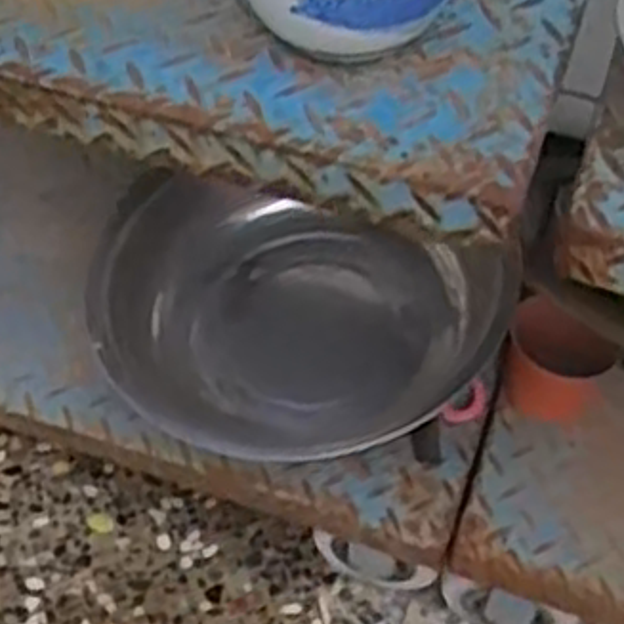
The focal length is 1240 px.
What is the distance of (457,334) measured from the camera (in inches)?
41.77

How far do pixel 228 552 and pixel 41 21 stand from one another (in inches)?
27.36

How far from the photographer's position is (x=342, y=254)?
1.248 meters

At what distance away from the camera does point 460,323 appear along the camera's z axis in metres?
1.061

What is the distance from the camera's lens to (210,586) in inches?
51.14

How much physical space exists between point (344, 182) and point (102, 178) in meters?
0.564

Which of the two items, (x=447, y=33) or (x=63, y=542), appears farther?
(x=63, y=542)

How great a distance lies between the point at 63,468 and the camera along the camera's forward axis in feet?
4.480

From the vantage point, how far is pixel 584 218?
0.700 metres

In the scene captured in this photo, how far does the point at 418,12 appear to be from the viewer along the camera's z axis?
2.399 ft

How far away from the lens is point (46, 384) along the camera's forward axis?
46.08 inches

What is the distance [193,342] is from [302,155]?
485mm

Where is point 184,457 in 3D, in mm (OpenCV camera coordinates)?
(-115, 131, 1125)

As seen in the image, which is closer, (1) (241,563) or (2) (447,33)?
(2) (447,33)

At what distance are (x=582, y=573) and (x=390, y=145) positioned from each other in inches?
20.21

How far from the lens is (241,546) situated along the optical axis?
131.8cm

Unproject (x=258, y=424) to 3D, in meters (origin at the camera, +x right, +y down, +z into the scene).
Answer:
(-0.049, 0.102, 1.134)

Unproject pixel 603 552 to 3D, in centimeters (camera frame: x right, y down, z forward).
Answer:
(25.3, 20.8, 109.2)

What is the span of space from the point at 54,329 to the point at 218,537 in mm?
304

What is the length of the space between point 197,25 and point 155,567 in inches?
27.54
